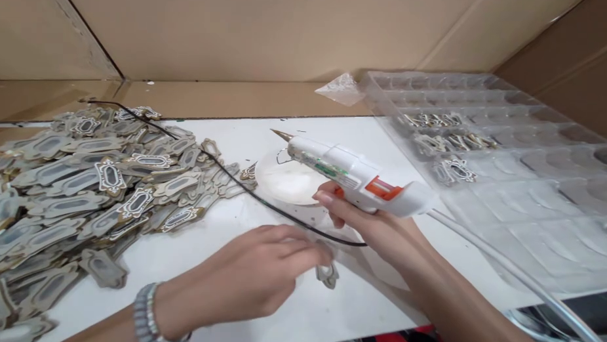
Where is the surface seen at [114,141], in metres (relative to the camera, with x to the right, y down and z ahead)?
(-0.235, -0.049, 0.222)

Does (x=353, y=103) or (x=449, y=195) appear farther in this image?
(x=353, y=103)

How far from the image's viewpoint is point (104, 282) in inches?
7.43

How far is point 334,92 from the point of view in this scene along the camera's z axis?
1.597ft

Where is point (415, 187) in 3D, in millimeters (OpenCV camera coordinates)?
(67, 13, 139)

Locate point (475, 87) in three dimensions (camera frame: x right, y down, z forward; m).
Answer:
(0.412, -0.273, 0.555)

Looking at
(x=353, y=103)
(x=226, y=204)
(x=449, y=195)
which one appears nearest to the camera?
(x=226, y=204)

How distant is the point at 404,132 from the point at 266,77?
13.43 inches

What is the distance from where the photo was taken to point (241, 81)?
1.488 feet

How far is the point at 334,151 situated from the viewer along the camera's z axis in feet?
0.495

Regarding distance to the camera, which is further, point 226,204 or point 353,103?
point 353,103

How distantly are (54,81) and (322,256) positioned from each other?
63.2 cm

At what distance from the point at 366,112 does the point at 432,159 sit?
0.599 feet

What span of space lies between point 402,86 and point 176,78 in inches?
20.86

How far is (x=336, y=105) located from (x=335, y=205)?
369 millimetres

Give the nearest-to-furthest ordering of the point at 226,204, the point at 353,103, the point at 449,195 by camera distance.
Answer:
1. the point at 226,204
2. the point at 449,195
3. the point at 353,103

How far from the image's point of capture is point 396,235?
0.173m

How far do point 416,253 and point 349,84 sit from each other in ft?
1.582

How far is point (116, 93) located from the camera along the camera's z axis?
1.185ft

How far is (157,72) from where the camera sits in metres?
0.401

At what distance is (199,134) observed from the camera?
0.337m

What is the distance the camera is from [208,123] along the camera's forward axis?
14.21 inches
